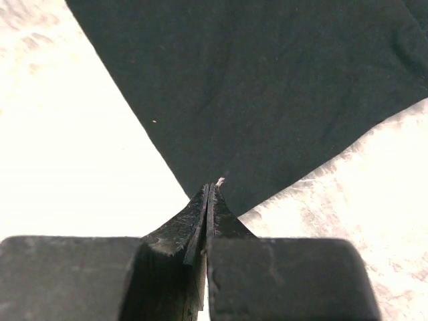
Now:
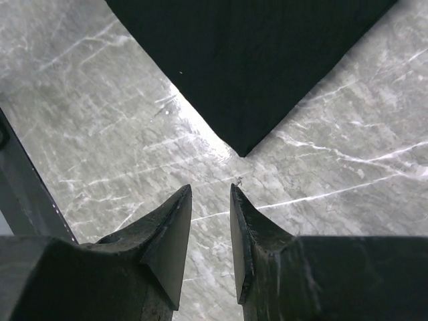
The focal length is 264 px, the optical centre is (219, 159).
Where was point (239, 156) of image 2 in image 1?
hidden
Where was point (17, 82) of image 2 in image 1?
out of view
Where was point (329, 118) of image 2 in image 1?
[315, 204]
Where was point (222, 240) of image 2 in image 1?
hidden
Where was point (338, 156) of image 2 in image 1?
hidden
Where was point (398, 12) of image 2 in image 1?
[410, 112]
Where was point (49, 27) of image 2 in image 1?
out of view
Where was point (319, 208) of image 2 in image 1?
hidden
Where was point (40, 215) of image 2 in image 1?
out of view
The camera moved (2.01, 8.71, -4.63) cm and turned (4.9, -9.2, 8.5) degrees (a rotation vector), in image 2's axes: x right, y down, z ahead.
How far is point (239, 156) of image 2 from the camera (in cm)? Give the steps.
In image 1: hidden, so can't triangulate
Depth ≈ 30.0 cm
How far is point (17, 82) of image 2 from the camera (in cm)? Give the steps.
In image 1: out of view, so can't triangulate
Depth ≈ 43.7 cm
